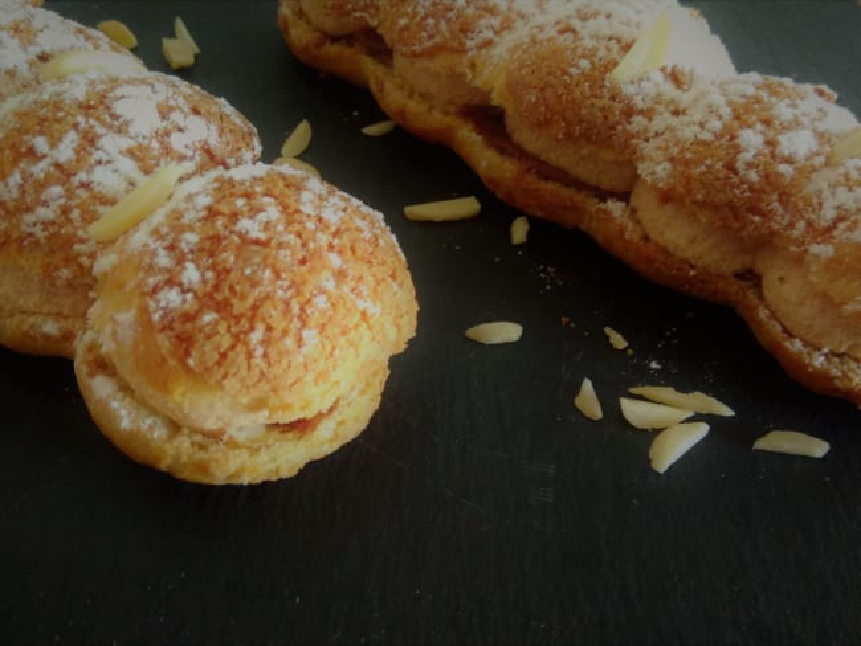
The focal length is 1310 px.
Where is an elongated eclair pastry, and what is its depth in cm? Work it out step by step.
Location: (245, 326)
Edges: (102, 429), (383, 225)
Size in pixels = √((383 − 102)² + (429 − 225)²) = 347 px
Actual size ≈ 5.1 cm
Distance = focal length × actual size / size in pixels = 1310 × 5.1 / 347 = 19.3 cm
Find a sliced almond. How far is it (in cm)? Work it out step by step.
Location: (682, 400)
Edges: (629, 388), (734, 412)
Size in pixels = √((734 − 629)² + (412 − 388)²) = 108 px
Actual size ≈ 1.8 cm
Distance = focal length × actual size / size in pixels = 1310 × 1.8 / 108 = 21.8 cm
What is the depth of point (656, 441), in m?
0.21
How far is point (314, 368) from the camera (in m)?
0.19
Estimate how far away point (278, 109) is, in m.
0.26
